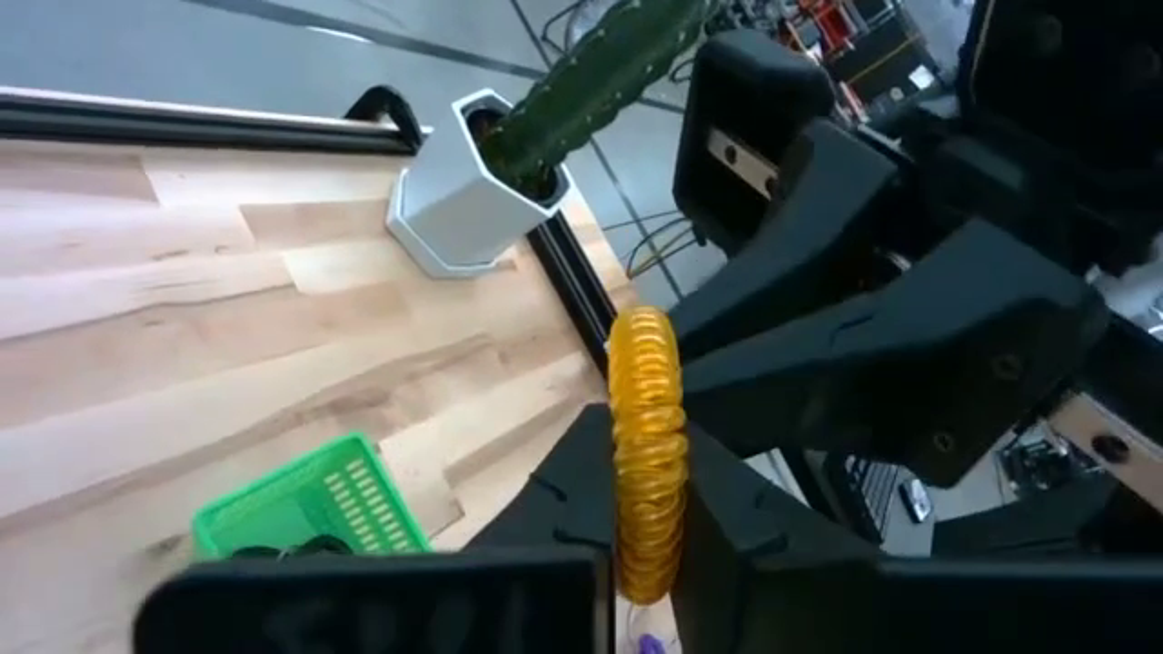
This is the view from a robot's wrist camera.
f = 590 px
What are the camera-frame x, y, z coordinates of the orange spring keychain, in mm? The axes are x right, y down, z forward.
=> [9, 2, 93]
